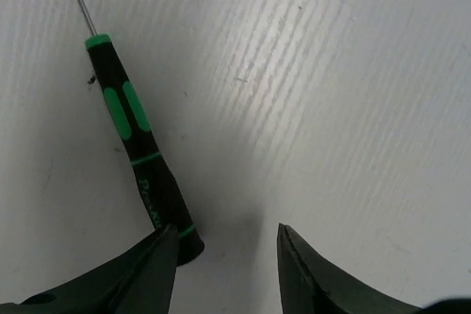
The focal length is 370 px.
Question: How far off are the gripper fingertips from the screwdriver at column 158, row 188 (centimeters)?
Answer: 3.2

